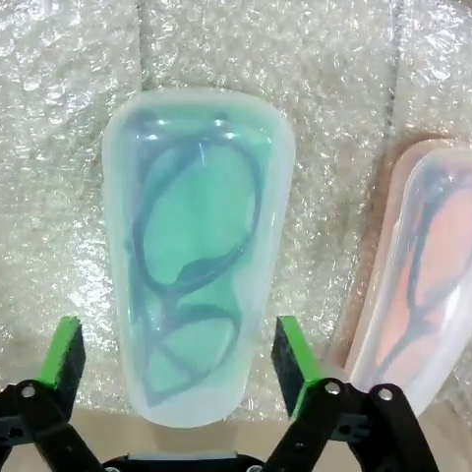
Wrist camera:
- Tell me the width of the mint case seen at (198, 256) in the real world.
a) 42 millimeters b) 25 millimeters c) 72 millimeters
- c
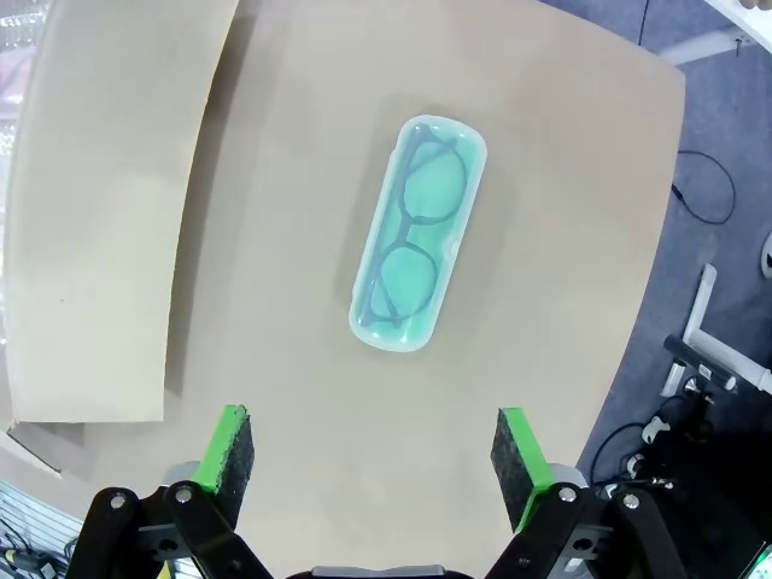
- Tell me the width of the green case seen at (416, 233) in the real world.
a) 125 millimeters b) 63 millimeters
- b
